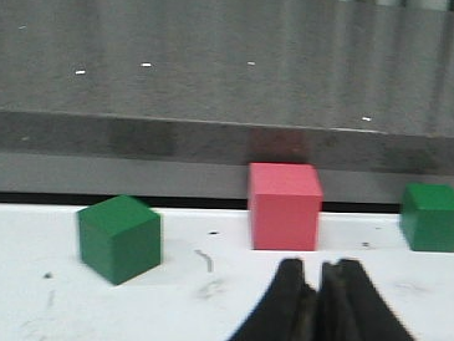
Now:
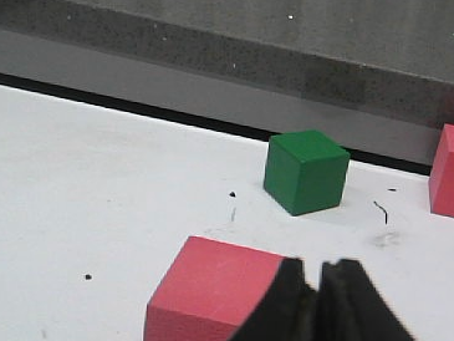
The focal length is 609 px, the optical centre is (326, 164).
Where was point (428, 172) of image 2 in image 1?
[246, 206]
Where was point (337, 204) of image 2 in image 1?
[159, 262]
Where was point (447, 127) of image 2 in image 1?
[253, 167]
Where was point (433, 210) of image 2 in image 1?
[254, 247]
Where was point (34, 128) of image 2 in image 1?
out of view
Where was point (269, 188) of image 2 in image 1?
[86, 259]
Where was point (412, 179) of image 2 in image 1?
[232, 217]
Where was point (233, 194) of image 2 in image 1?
[48, 275]
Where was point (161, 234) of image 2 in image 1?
out of view
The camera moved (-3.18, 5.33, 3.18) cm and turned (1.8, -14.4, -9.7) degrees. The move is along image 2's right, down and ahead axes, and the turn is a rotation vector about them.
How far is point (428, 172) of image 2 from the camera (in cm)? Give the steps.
In image 1: (246, 206)
Lens distortion: small
Corrected for the turn = (246, 206) rotated by (-1.8, 14.4, 9.7) degrees = (392, 224)
Shift in y = 224 - 172 = 52 px
Pixels from centre = 224 - 164 = 60 px
Depth = (focal length * move down - pixels from centre * move ahead) / shift = (609 * 5.33 - 60 * 3.18) / 52 = (3245.97 - 190.8) / 52 = 3055.17 / 52 = 58.8 cm
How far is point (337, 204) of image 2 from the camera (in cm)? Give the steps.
In image 1: (159, 262)
Lens distortion: small
Corrected for the turn = (159, 262) rotated by (-1.8, 14.4, 9.7) degrees = (300, 262)
Shift in y = 262 - 204 = 58 px
Pixels from centre = 262 - 164 = 98 px
Depth = (focal length * move down - pixels from centre * move ahead) / shift = (609 * 5.33 - 98 * 3.18) / 58 = (3245.97 - 311.64) / 58 = 2934.33 / 58 = 50.6 cm
